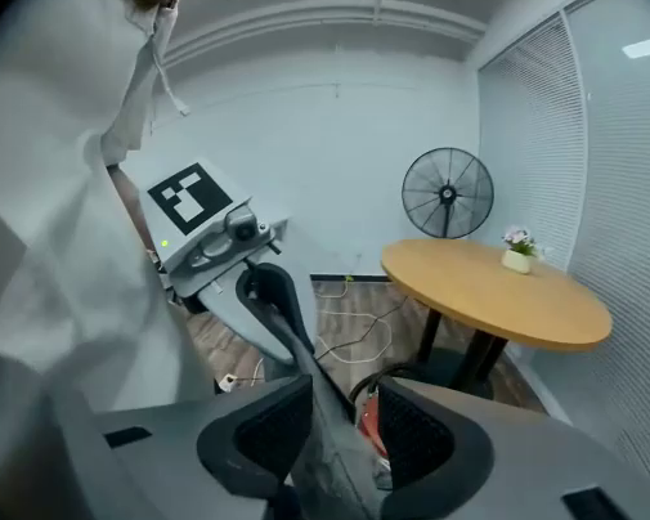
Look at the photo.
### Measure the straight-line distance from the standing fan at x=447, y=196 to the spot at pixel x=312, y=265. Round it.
approx. 1.53 meters

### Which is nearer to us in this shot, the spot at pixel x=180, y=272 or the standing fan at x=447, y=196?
the spot at pixel x=180, y=272

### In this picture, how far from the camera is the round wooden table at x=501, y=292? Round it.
approx. 0.42 meters

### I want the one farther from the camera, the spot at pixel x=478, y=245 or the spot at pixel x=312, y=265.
the spot at pixel x=312, y=265

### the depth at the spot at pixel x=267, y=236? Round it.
approx. 0.18 meters

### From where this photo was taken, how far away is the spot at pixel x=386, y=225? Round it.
approx. 1.93 meters

